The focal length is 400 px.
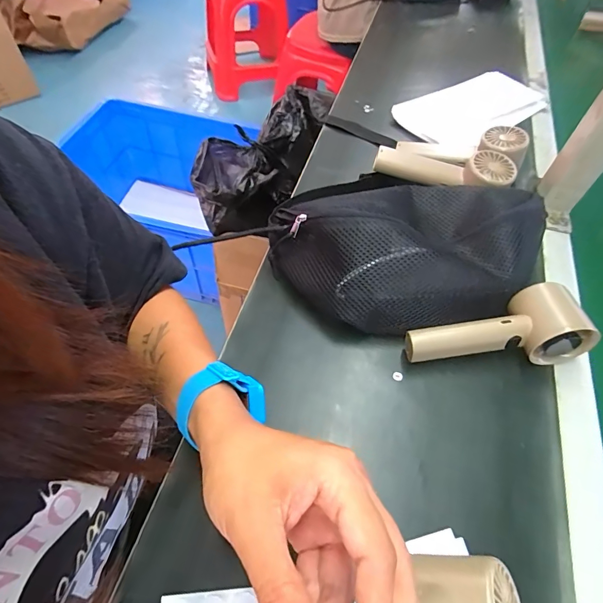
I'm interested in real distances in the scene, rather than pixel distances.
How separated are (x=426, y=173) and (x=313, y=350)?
26.0 centimetres

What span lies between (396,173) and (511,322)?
231 mm

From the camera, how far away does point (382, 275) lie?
365 mm

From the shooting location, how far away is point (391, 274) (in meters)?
0.366

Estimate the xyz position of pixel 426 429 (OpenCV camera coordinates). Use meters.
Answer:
(0.108, 0.111, 0.343)

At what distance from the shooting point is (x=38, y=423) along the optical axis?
0.197 meters

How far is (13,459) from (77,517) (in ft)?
0.178

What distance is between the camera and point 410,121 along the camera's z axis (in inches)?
23.86

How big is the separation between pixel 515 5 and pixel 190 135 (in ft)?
3.072

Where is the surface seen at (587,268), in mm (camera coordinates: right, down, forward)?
(361, -41, 499)

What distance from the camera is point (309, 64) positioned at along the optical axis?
1333 millimetres

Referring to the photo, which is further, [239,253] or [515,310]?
[239,253]

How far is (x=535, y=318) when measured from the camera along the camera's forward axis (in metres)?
0.352

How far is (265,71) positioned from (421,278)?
5.687 feet

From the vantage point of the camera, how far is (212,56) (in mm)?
1812

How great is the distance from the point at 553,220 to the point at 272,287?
350 millimetres

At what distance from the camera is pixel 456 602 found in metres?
0.221

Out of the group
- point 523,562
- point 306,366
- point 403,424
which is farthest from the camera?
point 306,366

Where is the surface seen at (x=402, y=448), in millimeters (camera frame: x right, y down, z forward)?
(86, 126, 337)

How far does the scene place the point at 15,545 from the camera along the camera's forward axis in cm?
19.2

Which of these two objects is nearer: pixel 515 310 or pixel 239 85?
pixel 515 310

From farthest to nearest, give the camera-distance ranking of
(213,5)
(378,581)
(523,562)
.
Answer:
1. (213,5)
2. (523,562)
3. (378,581)
